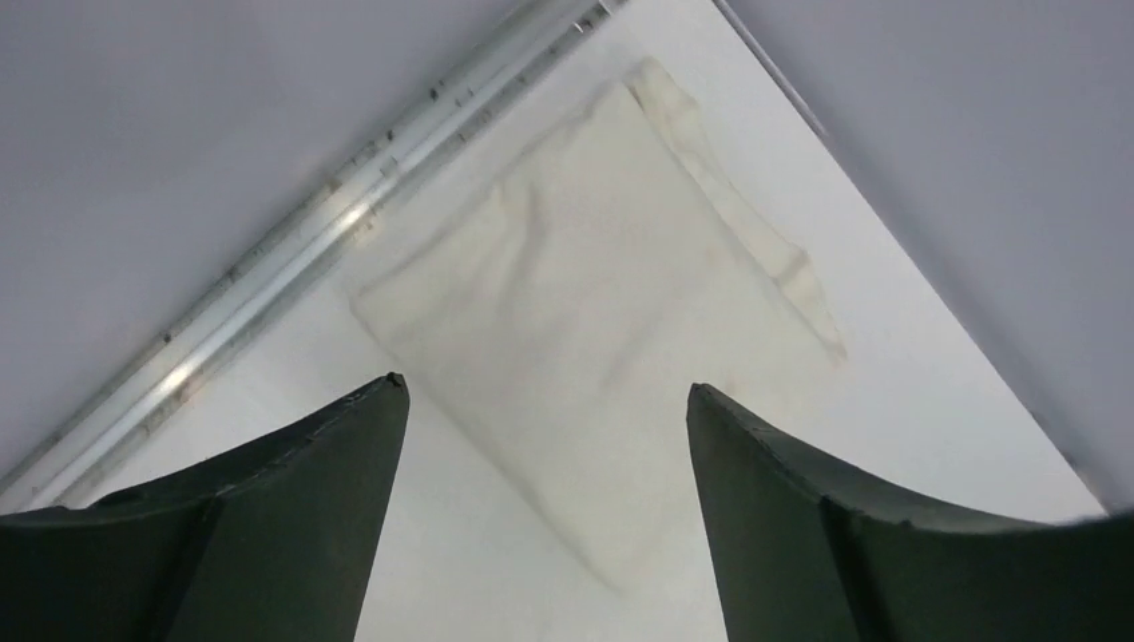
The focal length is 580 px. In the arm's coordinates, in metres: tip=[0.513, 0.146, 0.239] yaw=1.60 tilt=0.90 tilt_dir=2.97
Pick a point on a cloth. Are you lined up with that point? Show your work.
Cloth: pixel (611, 288)
Where the gripper would land if lowered straight down: (473, 351)
Gap right in the image ≈ 0.092 m
Gap up in the image ≈ 0.042 m
Image right, in the arm's axes = (cos(yaw), sin(yaw)) = (cos(1.60), sin(1.60)) = (-0.029, 1.000)
Image up, in the arm's axes = (-sin(yaw), cos(yaw)) = (-1.000, -0.029)
Move = gap right × image right + gap up × image up = 0.092 × (-0.029, 1.000) + 0.042 × (-1.000, -0.029) = (-0.045, 0.091) m
Goal = tip + move = (0.513, 0.146) + (-0.045, 0.091) = (0.468, 0.237) m
Distance to move = √((-0.045)² + 0.091²) = 0.102 m
Lined up (within 0.02 m)? 0.102 ≥ 0.02, so no
